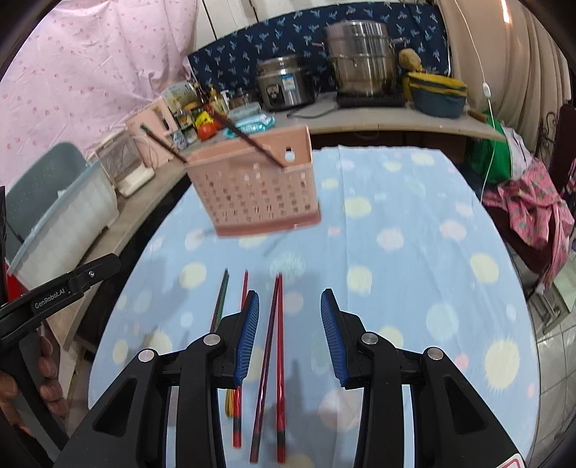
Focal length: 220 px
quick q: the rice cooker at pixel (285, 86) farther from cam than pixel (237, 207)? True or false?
True
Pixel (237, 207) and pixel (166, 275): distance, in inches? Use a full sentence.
The distance of pixel (237, 207) from pixel (166, 275) is about 7.0 inches.
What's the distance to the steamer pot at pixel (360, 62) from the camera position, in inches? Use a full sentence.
The z-distance from the camera to the steamer pot at pixel (360, 62) is 22.6 inches.
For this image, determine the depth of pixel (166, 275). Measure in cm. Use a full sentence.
In this image, the depth of pixel (166, 275) is roughly 34.9 centimeters.
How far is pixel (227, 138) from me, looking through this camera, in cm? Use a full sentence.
Pixel (227, 138) appears at a camera distance of 76.0 centimeters.
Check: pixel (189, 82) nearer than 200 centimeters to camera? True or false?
True
